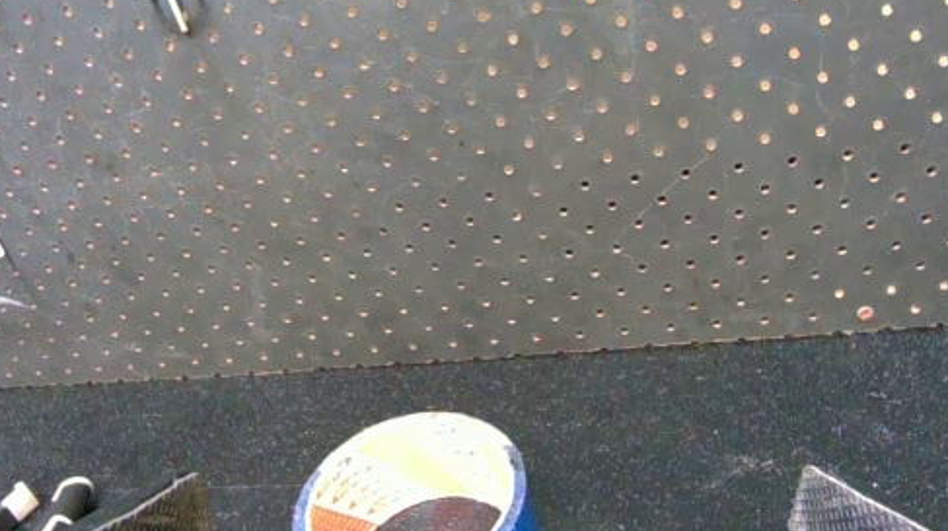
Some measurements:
Input: Determine whether the tape roll at column 423, row 524 is positioned to the right of the gripper in the frame.
Output: no
Input: Would you say the end effector should go up or down, in its camera view, to point directly at the tape roll at column 423, row 524?
Output: down
Input: How far in the gripper's pointing direction does the tape roll at column 423, row 524 lie beyond the fingertips?
Output: approximately 12.8 cm
